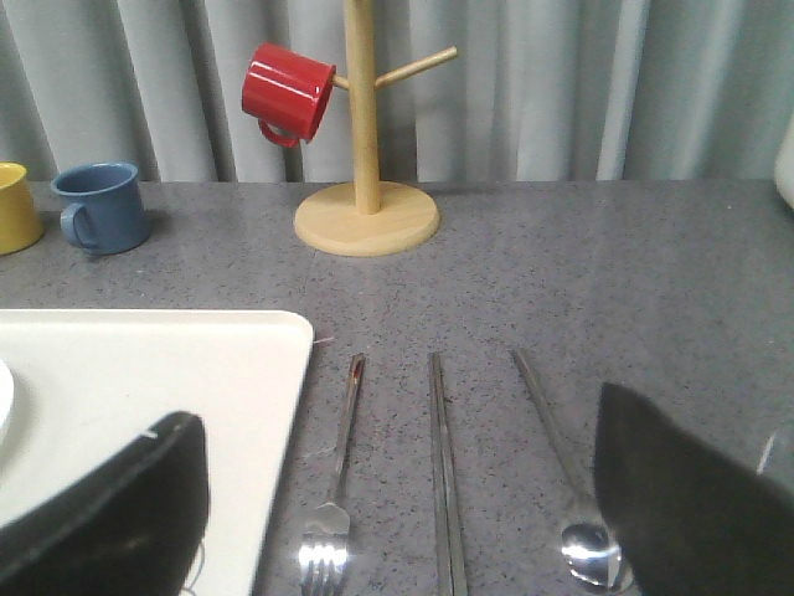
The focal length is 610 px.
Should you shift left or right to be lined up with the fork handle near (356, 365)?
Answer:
left
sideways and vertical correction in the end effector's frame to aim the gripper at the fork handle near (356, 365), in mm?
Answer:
left: 32, down: 141
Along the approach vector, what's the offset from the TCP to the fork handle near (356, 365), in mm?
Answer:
298
